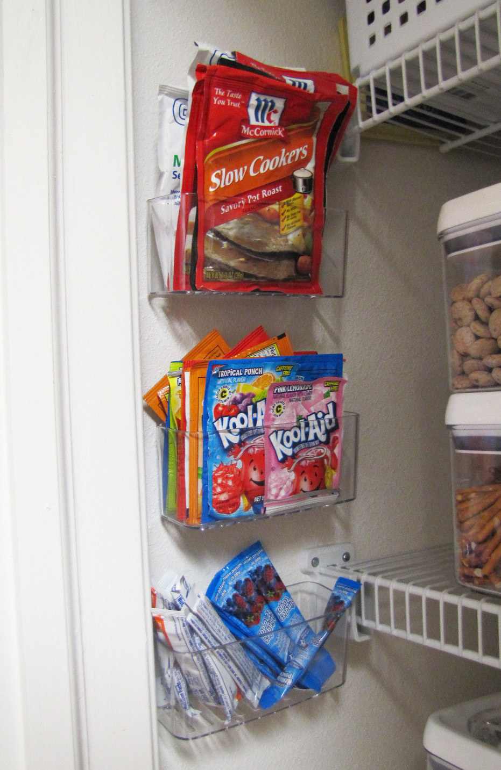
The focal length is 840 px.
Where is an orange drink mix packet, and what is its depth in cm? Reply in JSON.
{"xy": [191, 426], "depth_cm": 60.2}
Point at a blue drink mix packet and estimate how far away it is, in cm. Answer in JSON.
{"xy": [246, 427], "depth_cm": 61.3}
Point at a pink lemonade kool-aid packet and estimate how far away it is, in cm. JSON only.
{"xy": [303, 439], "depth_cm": 63.9}
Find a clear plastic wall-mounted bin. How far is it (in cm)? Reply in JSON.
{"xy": [248, 480], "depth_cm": 61.7}
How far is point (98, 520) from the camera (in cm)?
60.2
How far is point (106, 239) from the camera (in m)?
0.606
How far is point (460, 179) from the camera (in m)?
0.842
